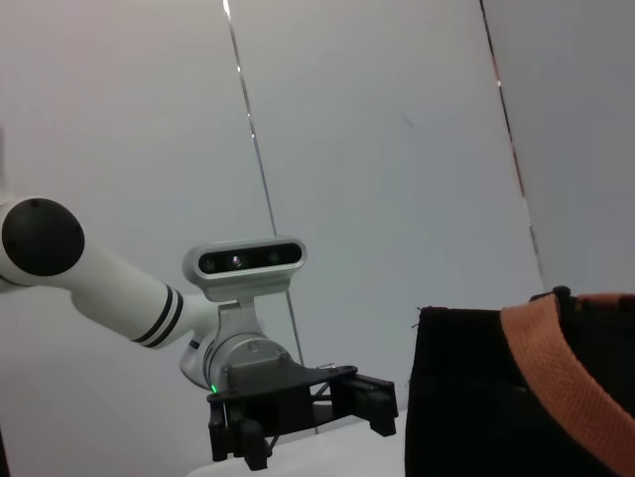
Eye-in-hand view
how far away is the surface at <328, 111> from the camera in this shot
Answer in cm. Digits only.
93.4
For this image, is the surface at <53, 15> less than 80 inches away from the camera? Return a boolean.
true
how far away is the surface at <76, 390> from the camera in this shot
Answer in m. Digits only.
0.855
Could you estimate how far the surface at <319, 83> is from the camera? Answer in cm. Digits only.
93.1
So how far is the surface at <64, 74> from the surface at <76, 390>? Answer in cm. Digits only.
44.7
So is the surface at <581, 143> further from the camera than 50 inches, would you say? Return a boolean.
false
